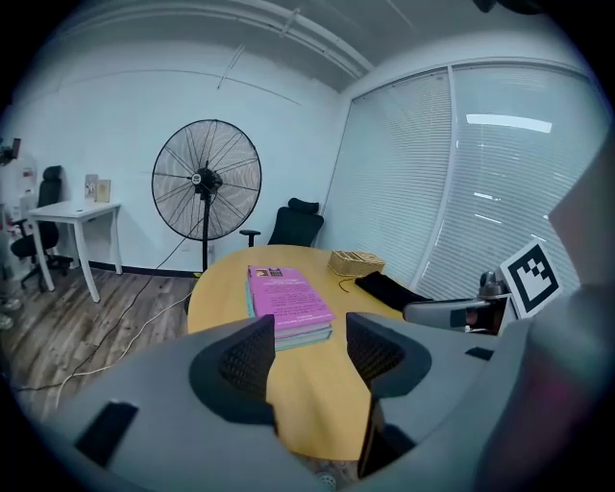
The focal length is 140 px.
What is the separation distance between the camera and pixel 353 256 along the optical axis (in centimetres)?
75.4

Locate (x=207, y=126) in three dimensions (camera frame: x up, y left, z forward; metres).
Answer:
(0.708, 0.602, 0.613)

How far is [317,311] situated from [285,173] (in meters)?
1.43

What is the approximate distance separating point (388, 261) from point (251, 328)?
0.98 m

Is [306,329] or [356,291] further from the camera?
[356,291]

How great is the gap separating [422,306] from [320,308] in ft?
0.70

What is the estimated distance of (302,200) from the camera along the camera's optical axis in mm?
1541

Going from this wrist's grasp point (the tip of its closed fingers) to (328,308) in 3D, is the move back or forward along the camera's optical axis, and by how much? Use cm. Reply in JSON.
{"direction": "forward", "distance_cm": 20.2}

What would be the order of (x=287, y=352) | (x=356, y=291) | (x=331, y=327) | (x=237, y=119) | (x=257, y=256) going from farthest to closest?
(x=237, y=119) > (x=257, y=256) > (x=356, y=291) > (x=331, y=327) > (x=287, y=352)

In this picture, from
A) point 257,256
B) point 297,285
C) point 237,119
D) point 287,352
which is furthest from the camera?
point 237,119

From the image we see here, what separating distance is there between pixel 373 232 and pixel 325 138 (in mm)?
1150

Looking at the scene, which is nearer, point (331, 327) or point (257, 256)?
point (331, 327)

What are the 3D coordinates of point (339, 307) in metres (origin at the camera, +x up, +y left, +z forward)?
(-0.197, -0.098, 0.426)

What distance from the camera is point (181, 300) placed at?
104.7 cm

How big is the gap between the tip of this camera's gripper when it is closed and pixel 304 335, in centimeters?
20.7

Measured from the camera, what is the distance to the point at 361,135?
109.0 centimetres

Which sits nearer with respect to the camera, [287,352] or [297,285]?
[287,352]

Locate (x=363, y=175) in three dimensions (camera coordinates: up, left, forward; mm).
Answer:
(571, -454, 1081)

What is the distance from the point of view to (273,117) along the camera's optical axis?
3.757 ft

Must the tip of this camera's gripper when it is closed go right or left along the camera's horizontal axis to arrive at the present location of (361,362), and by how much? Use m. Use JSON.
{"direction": "right", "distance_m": 0.024}

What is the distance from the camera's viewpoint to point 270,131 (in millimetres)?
1188

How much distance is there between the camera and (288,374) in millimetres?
200

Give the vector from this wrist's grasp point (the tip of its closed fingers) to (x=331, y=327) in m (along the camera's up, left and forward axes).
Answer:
(-0.135, -0.044, 0.194)

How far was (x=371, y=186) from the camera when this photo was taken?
1.02 meters

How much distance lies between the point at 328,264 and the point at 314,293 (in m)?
0.40

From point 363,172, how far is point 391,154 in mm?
267

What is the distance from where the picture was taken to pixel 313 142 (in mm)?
1353
